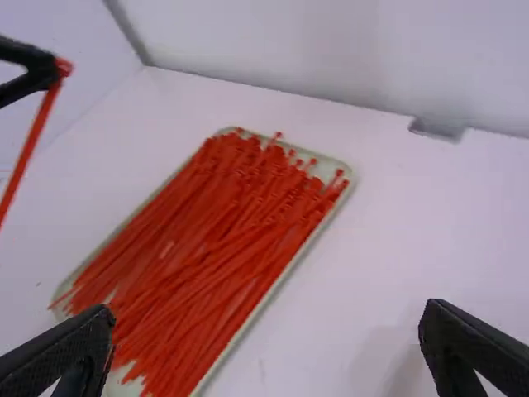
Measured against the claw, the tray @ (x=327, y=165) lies right.
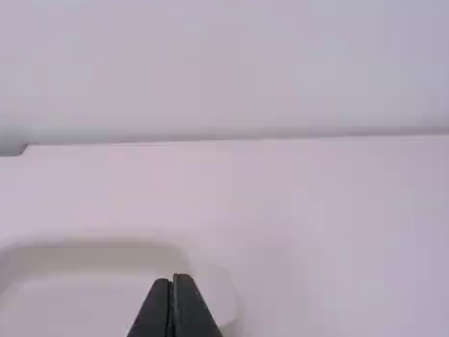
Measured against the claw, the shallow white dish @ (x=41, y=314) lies left.
